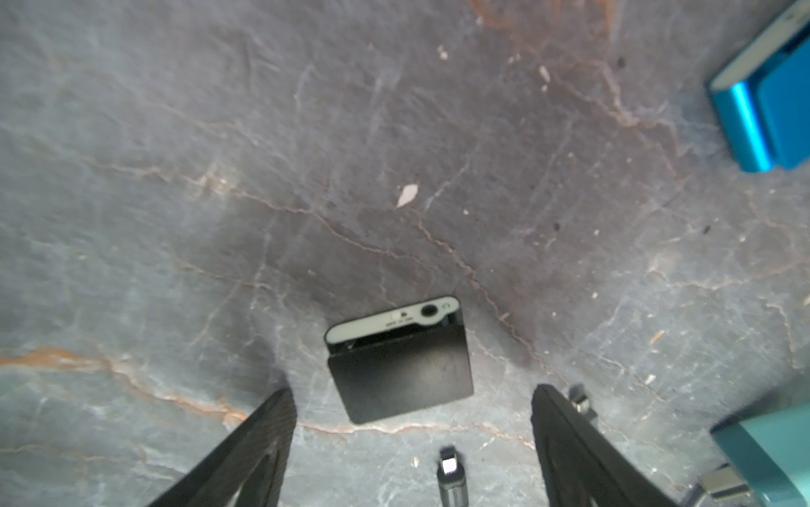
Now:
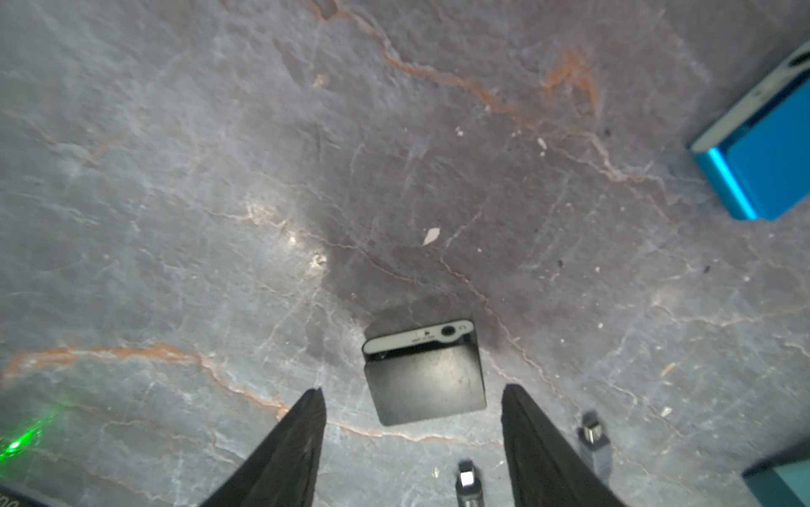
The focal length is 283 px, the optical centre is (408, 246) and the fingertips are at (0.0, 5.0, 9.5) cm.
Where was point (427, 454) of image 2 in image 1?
[405, 445]
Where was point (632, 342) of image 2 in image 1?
[625, 312]
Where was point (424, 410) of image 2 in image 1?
[402, 402]
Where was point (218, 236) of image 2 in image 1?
[110, 199]
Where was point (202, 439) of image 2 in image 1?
[127, 458]
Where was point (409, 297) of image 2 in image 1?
[380, 272]
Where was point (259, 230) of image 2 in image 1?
[171, 190]
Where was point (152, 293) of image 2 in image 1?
[20, 282]
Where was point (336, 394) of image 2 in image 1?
[296, 391]
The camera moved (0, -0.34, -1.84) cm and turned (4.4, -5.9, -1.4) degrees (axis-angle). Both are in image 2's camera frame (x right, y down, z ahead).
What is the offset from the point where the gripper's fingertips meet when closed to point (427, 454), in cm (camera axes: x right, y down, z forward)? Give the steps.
Match in image 1: (405, 445)
Lens distortion: small
Corrected for the turn = (405, 445) rotated by (-4.4, 5.9, 1.4) degrees = (429, 480)
Disparity in y = 480 - 454 = 26 px
Pixels from centre = 480 - 246 = 234 px
Depth = (focal length × move down - pixels from centre × move ahead) / disparity = (283 × (-0.34) - 234 × (-1.84)) / 26 = (-96.22 - (-430.56)) / 26 = 334.34 / 26 = 12.9 cm
Right of the camera ≈ 0.9 cm
Down from the camera ≈ 8.9 cm
From the fingertips = (right, down, depth) - fingertips = (0.9, 8.9, 12.9) - (0.0, 5.0, 9.5) = (0.9, 3.9, 3.4) cm
Would the fingertips close on that exact spot? no
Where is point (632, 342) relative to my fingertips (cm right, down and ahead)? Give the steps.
Match in image 1: (625, 312)
Lens distortion: small
Corrected for the turn = (625, 312) rotated by (-4.4, 5.9, 1.4) degrees = (679, 349)
Disparity in x = 679 - 632 = 47 px
Pixels from centre = 679 - 408 = 271 px
Depth = (focal length × move right - pixels from centre × move ahead) / disparity = (283 × 0 - 271 × (-1.84)) / 47 = (0 - (-498.64)) / 47 = 498.64 / 47 = 10.6 cm
Right of the camera ≈ 8.4 cm
Down from the camera ≈ 3.4 cm
From the fingertips = (right, down, depth) - fingertips = (8.4, 3.4, 10.6) - (0.0, 5.0, 9.5) = (8.4, -1.6, 1.1) cm
Would the fingertips close on that exact spot? no
